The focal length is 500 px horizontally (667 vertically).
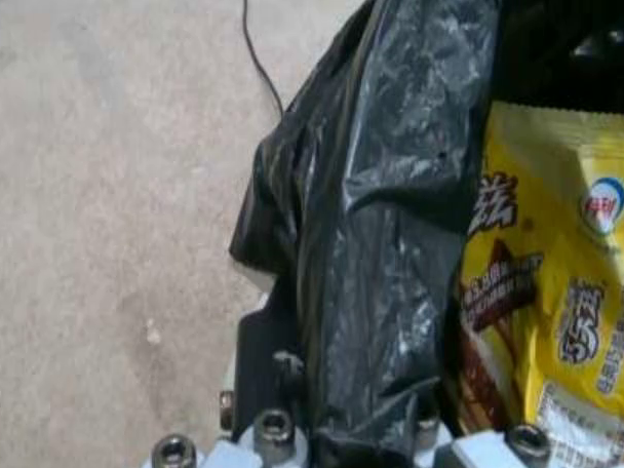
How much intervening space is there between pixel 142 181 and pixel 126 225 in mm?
71

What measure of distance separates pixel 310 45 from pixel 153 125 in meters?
0.304

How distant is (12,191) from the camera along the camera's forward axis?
681 millimetres

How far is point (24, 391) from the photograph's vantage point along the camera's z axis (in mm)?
494

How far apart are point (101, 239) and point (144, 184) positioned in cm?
9.6

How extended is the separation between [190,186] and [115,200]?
0.104 meters

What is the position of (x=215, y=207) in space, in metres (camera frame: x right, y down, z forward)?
(-0.130, -0.026, 0.670)

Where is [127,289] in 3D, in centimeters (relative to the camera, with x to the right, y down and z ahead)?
(-22.0, 5.0, 58.2)

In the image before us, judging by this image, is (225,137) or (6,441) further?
(225,137)

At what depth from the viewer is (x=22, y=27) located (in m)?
0.978

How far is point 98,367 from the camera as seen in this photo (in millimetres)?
516

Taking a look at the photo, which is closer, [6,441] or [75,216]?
[6,441]

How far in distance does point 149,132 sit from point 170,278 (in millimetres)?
250

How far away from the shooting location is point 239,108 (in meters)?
0.809

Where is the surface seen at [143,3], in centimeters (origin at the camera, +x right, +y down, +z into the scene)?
(-34.9, -35.6, 103.7)

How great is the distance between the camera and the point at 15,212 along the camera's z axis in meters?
0.654

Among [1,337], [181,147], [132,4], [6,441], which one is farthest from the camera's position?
[132,4]

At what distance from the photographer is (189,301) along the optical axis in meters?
0.575

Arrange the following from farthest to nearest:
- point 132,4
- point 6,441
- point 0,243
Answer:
point 132,4
point 0,243
point 6,441

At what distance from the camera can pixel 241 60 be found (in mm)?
896

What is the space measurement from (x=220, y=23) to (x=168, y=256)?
488 mm

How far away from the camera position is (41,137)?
2.495 feet

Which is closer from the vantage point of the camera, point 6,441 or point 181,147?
point 6,441
